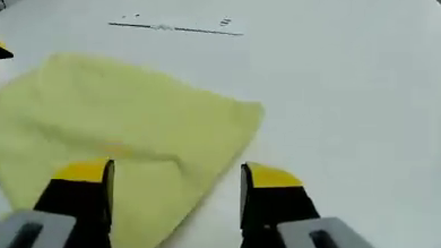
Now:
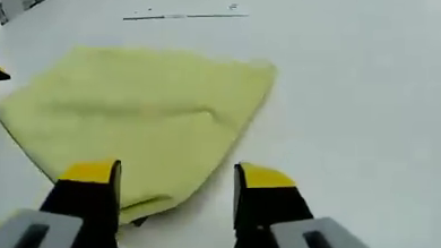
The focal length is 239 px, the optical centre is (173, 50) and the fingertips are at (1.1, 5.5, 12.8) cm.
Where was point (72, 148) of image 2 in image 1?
[42, 175]
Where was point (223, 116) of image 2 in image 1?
[195, 163]
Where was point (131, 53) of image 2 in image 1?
[111, 69]
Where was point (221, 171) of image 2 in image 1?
[186, 224]
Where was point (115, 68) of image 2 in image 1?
[91, 84]
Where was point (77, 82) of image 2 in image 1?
[51, 97]
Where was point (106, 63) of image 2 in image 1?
[84, 78]
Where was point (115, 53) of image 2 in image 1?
[95, 67]
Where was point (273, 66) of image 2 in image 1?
[258, 105]
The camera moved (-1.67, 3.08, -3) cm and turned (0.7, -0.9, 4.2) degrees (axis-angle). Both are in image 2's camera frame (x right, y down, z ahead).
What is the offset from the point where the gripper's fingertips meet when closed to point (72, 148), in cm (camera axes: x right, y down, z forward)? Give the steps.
Same point in image 1: (42, 175)
Lens distortion: too large to triangulate
Depth ≈ 20.7 cm
Right of the camera ≈ -9.9 cm
Down from the camera ≈ 9.7 cm
Offset = (right, down, depth) − fingertips = (-9.9, 9.7, 20.7) − (1.1, 5.5, 12.8) = (-11.0, 4.2, 7.9) cm
Between the fingers? no
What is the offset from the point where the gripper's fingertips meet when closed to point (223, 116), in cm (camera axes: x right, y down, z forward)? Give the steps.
Same point in image 1: (195, 163)
Lens distortion: too large to triangulate
Depth ≈ 19.0 cm
Right of the camera ≈ 4.1 cm
Down from the camera ≈ 5.4 cm
Offset = (right, down, depth) − fingertips = (4.1, 5.4, 19.0) − (1.1, 5.5, 12.8) = (3.0, -0.1, 6.2) cm
Between the fingers? no
